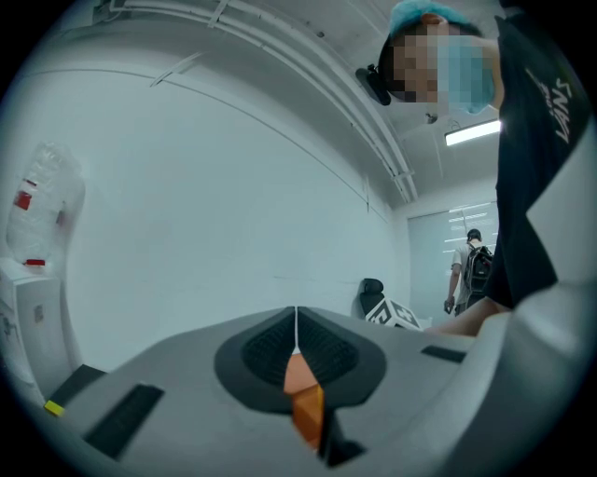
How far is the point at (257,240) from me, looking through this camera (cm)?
Estimated at 78 cm.
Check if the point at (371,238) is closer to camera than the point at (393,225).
Yep
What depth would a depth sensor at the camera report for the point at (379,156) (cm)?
Depth: 158 cm.
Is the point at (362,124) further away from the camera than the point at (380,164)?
Nope
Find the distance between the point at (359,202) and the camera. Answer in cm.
The camera is 164 cm from the point at (359,202).
